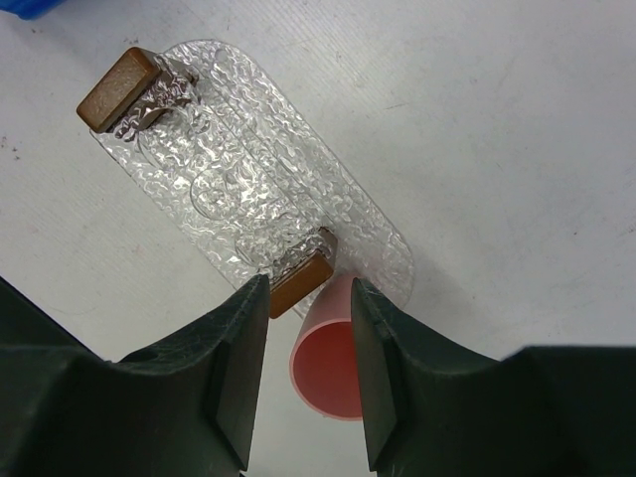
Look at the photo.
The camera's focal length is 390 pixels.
Q1. Where does the round pink cup at 323,368 sit laterally compared with the fingertips?
A1. right: 0.3 inches

Q2. Given the gripper's current pointing direction, how far ahead of the fingertips is the round pink cup at 323,368?
A2. 1.2 inches

